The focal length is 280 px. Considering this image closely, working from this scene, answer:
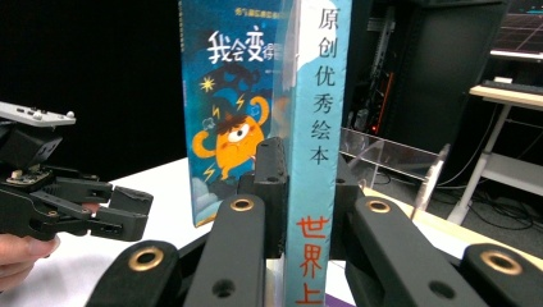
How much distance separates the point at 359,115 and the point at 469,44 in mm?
711

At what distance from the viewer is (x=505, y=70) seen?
1.447m

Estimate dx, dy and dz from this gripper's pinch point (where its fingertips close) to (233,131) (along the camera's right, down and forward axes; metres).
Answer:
(-0.058, -0.036, 0.259)

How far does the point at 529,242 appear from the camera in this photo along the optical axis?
145.2 cm

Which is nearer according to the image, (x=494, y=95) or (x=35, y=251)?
(x=35, y=251)

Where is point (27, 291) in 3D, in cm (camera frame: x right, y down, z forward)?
(-24.5, 13.9, 27.9)

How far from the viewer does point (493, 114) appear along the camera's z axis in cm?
151.5

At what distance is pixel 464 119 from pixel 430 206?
1.870ft

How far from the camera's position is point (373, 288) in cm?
6.7

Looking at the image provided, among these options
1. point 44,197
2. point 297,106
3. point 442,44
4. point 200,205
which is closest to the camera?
point 297,106

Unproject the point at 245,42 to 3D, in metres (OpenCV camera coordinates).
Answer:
(-0.031, -0.133, 0.335)

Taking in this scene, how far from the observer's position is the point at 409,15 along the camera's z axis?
1.751m

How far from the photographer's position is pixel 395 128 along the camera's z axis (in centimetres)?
194.1

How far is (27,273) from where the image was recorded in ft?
0.786

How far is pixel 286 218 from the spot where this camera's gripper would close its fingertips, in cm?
3.7

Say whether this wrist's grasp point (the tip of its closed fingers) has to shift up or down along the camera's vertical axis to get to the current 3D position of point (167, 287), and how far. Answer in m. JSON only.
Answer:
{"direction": "down", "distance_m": 0.019}

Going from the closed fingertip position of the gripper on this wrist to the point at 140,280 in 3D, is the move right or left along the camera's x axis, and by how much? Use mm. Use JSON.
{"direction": "left", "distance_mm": 33}

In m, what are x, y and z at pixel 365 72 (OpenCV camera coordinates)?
(0.654, -0.560, 1.918)

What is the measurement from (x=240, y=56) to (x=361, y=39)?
1.292m

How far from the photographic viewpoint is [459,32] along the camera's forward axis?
4.686ft

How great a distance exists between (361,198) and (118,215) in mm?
216

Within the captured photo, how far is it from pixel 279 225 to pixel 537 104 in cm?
145.9

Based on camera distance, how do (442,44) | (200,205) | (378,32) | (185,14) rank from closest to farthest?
(185,14) → (200,205) → (442,44) → (378,32)

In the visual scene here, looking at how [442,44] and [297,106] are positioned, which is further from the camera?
[442,44]

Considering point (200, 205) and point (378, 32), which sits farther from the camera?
point (378, 32)

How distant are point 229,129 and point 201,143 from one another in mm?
42

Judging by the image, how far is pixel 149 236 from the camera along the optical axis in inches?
14.28
